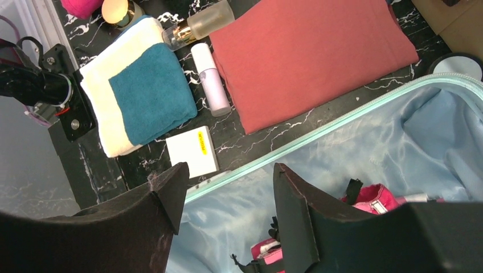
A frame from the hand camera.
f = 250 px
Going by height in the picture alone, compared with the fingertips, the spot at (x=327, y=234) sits lower.
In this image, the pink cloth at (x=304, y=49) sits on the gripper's right.
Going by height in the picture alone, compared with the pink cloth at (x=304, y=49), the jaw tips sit lower.
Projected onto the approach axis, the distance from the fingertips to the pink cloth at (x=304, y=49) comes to 24.0 centimeters.
